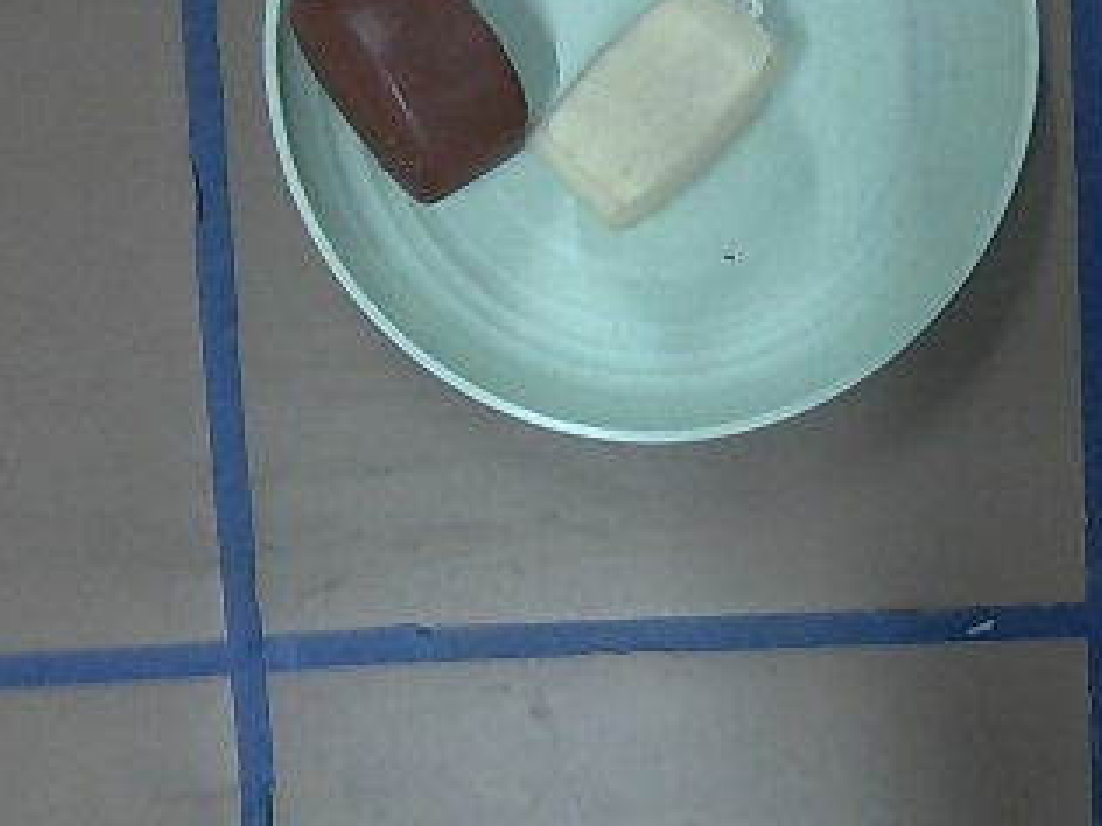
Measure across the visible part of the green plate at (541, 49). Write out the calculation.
Physical span ~ 19.9 cm
Opposite edges: (267, 49), (1033, 49)
Span in the image = 1033 - 267 = 766 px
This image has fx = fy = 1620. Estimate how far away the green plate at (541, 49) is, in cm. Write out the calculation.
Depth = focal length * physical span / span in the image = 1620 * 19.9 / 766 = 42.1 cm
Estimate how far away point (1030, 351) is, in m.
0.446
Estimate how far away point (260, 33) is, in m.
0.444
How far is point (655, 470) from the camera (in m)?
0.451
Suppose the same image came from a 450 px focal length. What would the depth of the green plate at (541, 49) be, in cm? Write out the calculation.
Depth = focal length * physical span / span in the image = 450 * 19.9 / 766 = 11.7 cm
